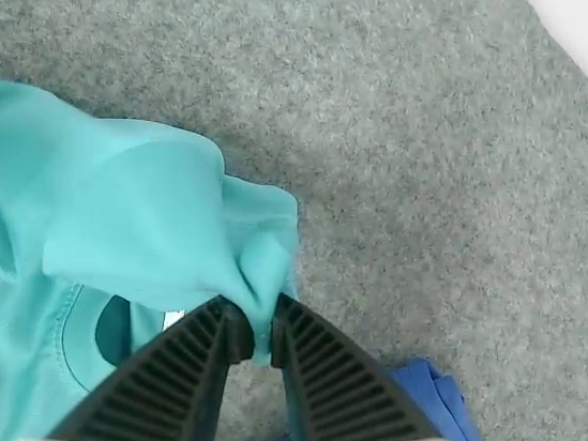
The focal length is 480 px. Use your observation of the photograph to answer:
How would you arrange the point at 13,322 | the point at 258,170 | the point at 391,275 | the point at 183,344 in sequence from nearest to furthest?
the point at 183,344, the point at 13,322, the point at 258,170, the point at 391,275

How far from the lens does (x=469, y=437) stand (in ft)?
0.94

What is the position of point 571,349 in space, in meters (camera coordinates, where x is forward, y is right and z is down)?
(0.348, 0.199, 0.093)

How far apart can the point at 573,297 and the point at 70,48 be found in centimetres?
35.5

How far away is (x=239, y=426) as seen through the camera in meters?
0.27

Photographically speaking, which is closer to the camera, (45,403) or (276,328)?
(276,328)

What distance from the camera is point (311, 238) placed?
27.8cm

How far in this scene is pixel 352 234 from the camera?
28.7cm

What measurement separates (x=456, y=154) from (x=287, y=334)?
23.2 cm

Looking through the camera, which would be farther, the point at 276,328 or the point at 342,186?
the point at 342,186

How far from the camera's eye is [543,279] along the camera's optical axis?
337mm

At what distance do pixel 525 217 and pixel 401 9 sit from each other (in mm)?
160

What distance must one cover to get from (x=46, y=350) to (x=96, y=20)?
6.19 inches

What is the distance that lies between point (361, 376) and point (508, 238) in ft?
0.86

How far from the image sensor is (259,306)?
13.0 cm

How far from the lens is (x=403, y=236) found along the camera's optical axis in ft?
0.98

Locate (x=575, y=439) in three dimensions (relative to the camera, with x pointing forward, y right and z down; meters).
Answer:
(0.354, 0.207, 0.161)

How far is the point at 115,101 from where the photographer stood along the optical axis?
0.791 ft

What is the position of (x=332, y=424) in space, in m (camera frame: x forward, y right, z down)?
(0.086, 0.007, 0.036)

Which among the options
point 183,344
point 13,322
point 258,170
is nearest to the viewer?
point 183,344

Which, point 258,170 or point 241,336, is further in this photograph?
point 258,170

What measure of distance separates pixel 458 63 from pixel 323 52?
0.09 meters

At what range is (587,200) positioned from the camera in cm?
34.7
